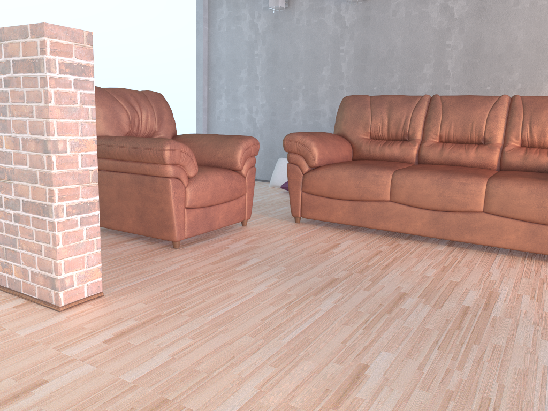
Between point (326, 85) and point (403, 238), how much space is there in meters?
2.44

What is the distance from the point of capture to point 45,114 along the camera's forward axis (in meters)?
1.70

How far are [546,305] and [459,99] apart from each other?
1.92m

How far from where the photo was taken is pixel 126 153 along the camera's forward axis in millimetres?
2637

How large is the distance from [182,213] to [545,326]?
1.83 meters

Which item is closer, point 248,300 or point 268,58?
point 248,300

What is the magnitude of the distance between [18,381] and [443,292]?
1707 mm

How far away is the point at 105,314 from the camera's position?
1.81 metres

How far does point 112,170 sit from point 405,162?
210 cm

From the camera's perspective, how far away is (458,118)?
3436 millimetres

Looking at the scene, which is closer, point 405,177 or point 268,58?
point 405,177

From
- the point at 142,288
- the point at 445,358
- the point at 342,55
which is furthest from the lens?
the point at 342,55

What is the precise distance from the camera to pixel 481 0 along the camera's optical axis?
4167 mm

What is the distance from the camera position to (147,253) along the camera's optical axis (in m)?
2.61

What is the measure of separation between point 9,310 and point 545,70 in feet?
13.9

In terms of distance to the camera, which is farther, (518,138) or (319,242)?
(518,138)

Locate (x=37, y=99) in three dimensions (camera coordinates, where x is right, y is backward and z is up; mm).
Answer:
(-854, -1712, 381)

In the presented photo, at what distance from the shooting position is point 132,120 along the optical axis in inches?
123

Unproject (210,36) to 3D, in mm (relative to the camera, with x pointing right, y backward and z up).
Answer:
(-761, -5697, 2027)

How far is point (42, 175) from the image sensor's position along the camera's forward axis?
1.76 meters

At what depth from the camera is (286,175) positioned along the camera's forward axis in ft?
16.6

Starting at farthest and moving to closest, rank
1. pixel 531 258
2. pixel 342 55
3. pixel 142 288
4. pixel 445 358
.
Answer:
pixel 342 55
pixel 531 258
pixel 142 288
pixel 445 358

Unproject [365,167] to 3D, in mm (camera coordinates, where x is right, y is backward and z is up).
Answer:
(607, -3157, 251)
